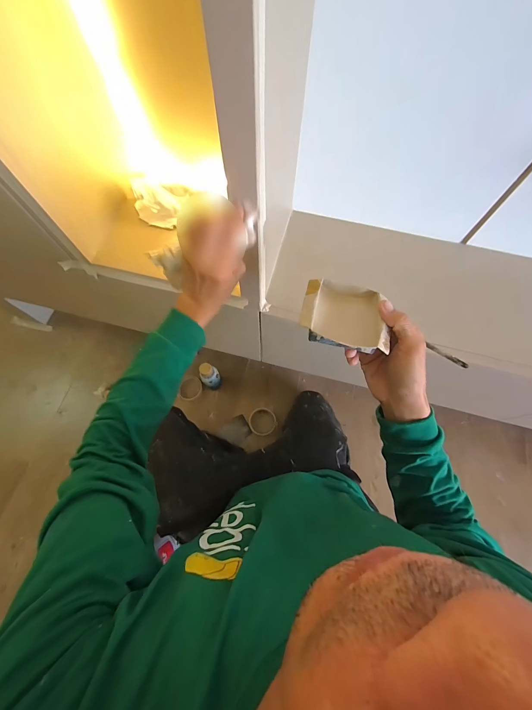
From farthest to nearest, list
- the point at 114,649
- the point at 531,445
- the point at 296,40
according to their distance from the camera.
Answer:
the point at 531,445 → the point at 296,40 → the point at 114,649

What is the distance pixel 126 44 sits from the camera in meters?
0.474

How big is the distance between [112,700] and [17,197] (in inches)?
23.86

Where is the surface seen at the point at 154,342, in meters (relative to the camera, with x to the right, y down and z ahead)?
(-0.146, -0.016, 0.364)

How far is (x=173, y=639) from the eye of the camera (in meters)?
0.177

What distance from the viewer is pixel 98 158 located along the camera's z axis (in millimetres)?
525

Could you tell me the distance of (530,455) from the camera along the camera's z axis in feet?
3.139

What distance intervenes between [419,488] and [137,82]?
0.831 m

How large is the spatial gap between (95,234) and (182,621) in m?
0.637

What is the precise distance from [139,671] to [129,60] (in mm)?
799

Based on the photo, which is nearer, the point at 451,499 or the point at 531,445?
the point at 451,499

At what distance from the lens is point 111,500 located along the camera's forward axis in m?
0.275

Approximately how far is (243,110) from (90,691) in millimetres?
426

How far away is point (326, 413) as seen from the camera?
815 millimetres

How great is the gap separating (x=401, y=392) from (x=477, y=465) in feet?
3.005

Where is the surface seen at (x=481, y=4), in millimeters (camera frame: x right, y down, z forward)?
(352, -572, 453)

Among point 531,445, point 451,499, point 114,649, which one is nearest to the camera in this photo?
point 114,649

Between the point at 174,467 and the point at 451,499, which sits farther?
the point at 174,467

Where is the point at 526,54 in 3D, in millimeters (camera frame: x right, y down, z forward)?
(408, -470, 435)

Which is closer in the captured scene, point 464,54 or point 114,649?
point 114,649

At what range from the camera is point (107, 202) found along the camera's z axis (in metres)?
0.567

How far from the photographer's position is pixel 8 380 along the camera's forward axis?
100.8 cm

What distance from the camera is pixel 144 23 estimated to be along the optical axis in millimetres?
454
